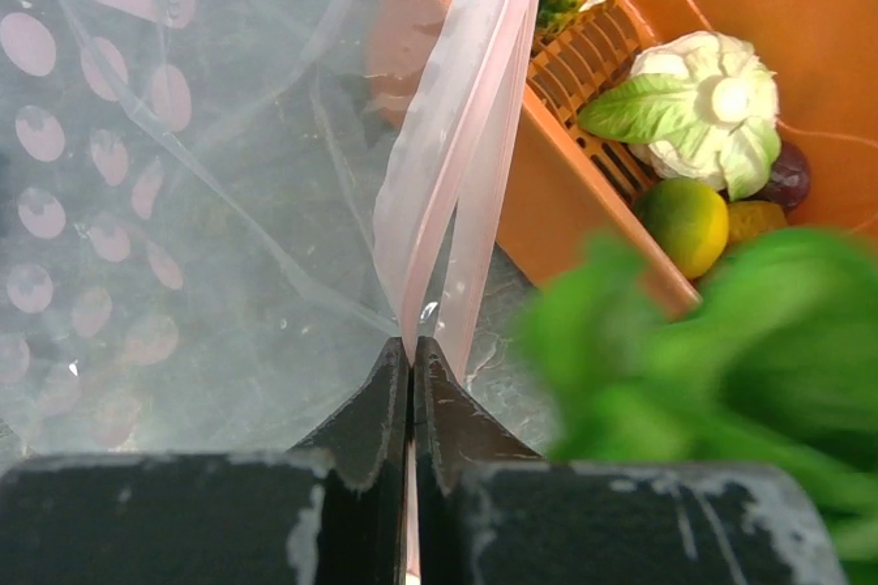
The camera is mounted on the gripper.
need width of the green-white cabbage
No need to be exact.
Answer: 12 cm.
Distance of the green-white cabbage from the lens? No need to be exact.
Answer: 38 cm.
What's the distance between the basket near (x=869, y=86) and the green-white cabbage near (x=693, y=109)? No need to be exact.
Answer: 13 cm.
